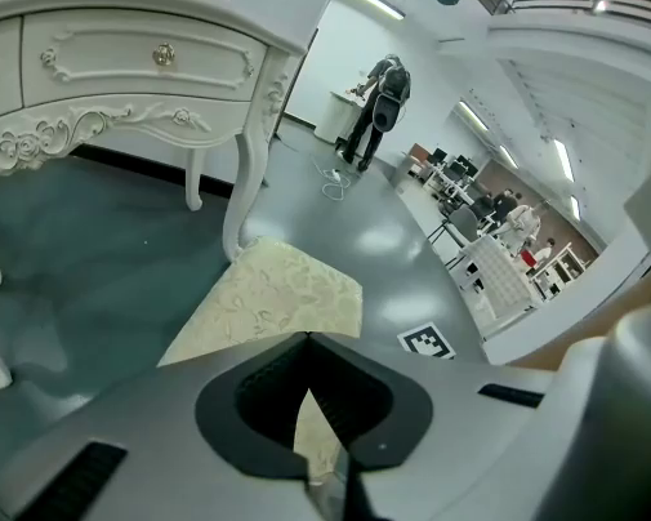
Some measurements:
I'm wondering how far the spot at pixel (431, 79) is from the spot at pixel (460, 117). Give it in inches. About 78.0 in.
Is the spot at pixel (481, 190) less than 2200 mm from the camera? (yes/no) No.
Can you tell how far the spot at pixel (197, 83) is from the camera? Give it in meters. About 0.190 m.
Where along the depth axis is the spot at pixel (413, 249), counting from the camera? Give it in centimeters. About 166.9 cm.
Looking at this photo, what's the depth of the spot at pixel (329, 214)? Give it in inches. About 54.1 in.
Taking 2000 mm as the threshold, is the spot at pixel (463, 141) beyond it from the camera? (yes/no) Yes.
